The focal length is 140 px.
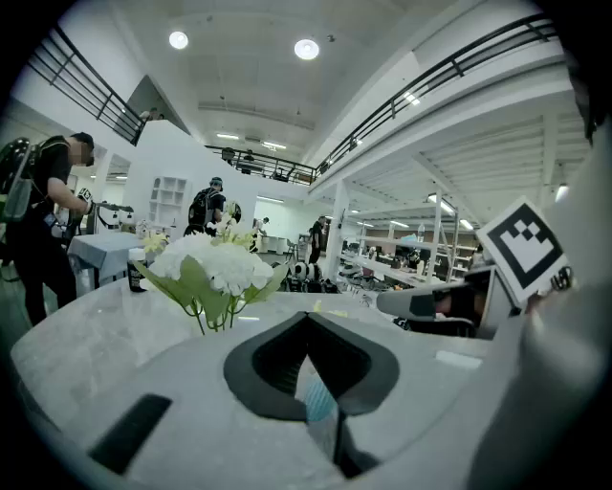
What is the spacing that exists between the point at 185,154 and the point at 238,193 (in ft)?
5.593

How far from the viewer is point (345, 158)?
108.64 inches

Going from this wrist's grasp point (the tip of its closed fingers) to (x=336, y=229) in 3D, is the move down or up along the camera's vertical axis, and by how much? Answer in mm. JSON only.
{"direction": "up", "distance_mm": 310}

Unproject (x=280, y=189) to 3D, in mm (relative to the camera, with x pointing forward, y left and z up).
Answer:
(4818, 903, 1780)

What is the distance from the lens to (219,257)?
0.328 ft

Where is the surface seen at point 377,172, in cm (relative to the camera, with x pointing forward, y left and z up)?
(269.5, -148.2, 143.8)

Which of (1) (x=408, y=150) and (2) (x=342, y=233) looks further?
(2) (x=342, y=233)

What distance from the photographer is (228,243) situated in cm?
11.5

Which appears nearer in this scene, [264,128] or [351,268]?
[351,268]

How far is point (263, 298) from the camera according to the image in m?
0.177

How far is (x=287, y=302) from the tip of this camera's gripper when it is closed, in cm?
54.9

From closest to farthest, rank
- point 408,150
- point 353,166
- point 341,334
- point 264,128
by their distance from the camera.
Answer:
1. point 341,334
2. point 408,150
3. point 353,166
4. point 264,128

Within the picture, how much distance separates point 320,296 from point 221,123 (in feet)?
22.450

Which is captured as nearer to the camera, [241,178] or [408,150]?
[408,150]

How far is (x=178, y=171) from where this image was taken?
2.513 metres

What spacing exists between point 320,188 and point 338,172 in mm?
1065

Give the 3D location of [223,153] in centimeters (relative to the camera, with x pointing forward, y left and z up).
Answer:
(404.9, 281.6, 296.2)

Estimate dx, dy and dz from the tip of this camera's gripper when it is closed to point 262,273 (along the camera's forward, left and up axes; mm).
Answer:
(60, 62, 14)

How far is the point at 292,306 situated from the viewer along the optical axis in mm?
578

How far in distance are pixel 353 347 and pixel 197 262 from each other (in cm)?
11.0

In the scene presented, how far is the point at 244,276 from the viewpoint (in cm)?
11.8

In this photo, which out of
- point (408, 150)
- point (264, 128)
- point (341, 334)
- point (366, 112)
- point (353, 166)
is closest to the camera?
point (341, 334)

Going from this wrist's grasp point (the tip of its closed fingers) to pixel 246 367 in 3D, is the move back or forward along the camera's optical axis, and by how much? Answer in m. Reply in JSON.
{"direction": "back", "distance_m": 0.065}

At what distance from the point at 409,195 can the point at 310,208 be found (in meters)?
3.527

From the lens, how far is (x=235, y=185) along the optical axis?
325.7 cm

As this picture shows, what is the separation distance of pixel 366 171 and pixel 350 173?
342 millimetres

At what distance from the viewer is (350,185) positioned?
323.5 centimetres
